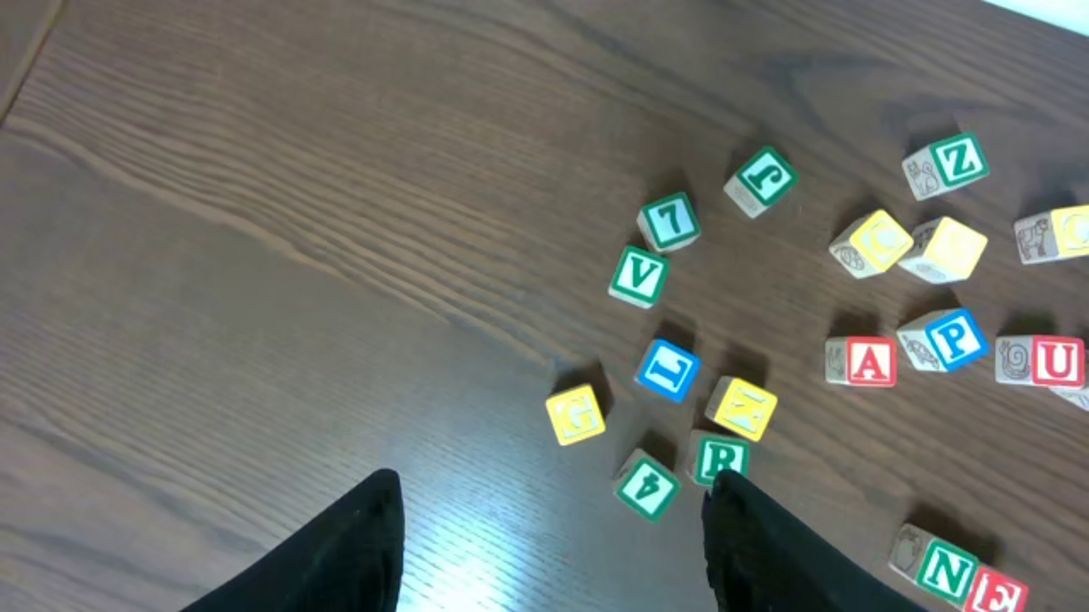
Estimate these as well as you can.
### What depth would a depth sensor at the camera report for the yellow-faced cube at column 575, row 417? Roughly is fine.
approximately 13 inches

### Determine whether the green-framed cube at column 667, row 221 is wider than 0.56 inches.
yes

